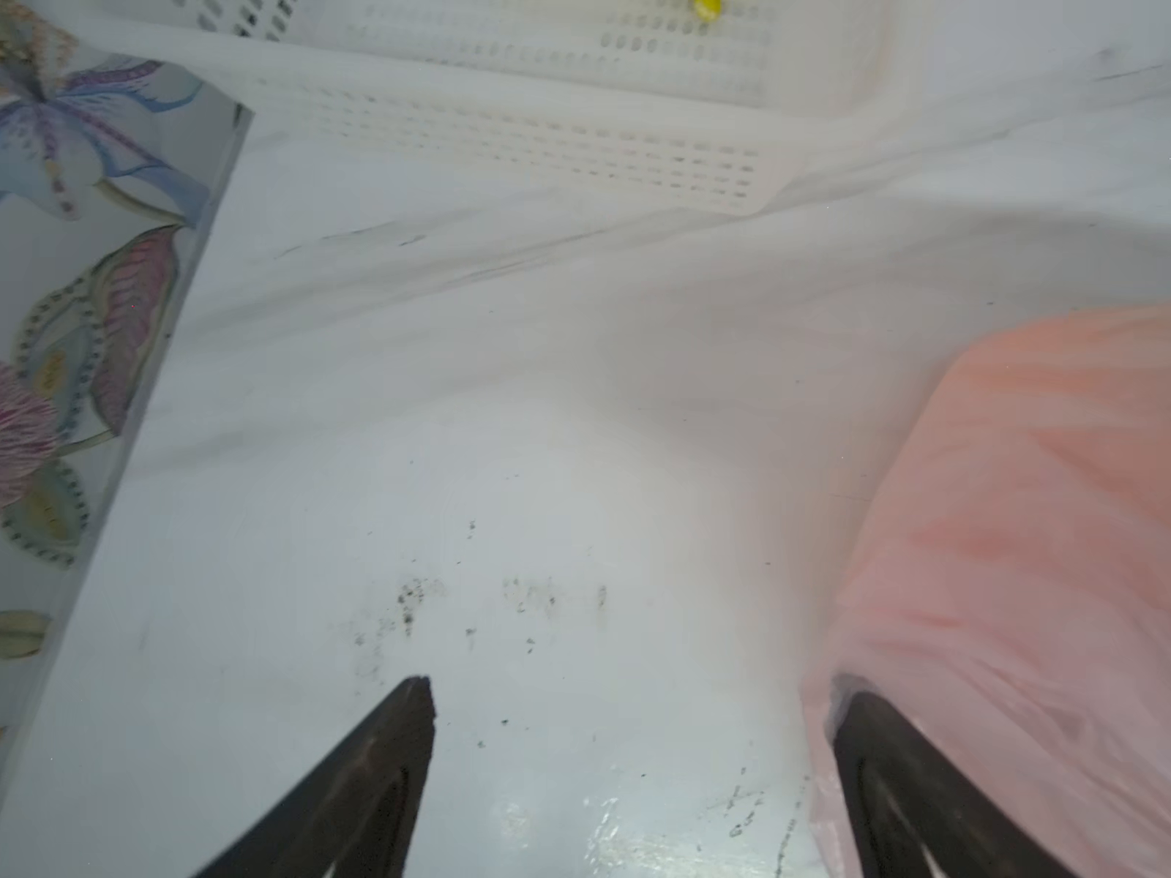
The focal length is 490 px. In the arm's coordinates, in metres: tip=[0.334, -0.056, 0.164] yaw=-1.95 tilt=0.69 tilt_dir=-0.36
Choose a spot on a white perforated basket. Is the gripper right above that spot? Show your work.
White perforated basket: pixel (721, 132)
Spot straight below the gripper: (640, 608)
Gap right in the picture ≈ 0.031 m
Gap up in the picture ≈ 0.164 m
Picture right, in the arm's axes = (cos(yaw), sin(yaw)) = (cos(-1.95), sin(-1.95)) = (-0.370, -0.929)
Picture up, in the arm's axes = (-sin(yaw), cos(yaw)) = (0.929, -0.370)
Move = gap right · picture right + gap up · picture up = 0.031 · (-0.370, -0.929) + 0.164 · (0.929, -0.370) = (0.141, -0.089) m
Goal = tip + move = (0.334, -0.056) + (0.141, -0.089) = (0.475, -0.145) m
Length of the move = √(0.141² + (-0.089)²) = 0.167 m
Lined up (within 0.02 m)? 0.167 ≥ 0.02, so no
